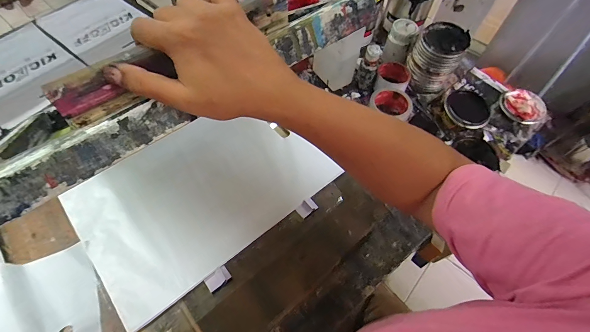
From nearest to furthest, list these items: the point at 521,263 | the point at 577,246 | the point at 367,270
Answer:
1. the point at 577,246
2. the point at 521,263
3. the point at 367,270

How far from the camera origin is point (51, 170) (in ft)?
0.784

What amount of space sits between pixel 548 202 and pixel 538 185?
1871 millimetres

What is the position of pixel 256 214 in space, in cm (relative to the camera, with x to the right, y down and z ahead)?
(-7.8, 9.8, 61.7)

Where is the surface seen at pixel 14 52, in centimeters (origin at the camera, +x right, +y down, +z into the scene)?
(-124.0, -50.0, 134.1)

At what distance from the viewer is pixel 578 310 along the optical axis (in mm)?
209

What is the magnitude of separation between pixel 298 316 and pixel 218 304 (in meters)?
0.138

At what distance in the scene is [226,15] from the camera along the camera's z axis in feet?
0.861

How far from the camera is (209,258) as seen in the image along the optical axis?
1.853ft

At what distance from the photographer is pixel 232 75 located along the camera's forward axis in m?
0.259

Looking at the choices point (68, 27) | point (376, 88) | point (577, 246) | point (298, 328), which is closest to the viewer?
point (577, 246)

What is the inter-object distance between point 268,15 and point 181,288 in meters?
0.458

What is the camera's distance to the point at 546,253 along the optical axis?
0.244 metres

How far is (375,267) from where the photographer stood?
22.13 inches

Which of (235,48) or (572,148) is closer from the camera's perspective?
(235,48)

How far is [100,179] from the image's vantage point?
0.621 m

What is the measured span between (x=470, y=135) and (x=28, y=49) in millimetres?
1778

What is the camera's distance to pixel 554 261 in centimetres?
23.7

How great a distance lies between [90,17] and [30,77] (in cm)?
43.0

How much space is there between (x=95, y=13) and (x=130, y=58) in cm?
163.7

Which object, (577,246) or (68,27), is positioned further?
(68,27)

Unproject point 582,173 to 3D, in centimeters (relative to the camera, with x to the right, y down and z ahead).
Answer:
(149.1, 4.1, 157.4)

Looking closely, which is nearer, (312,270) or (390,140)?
(390,140)
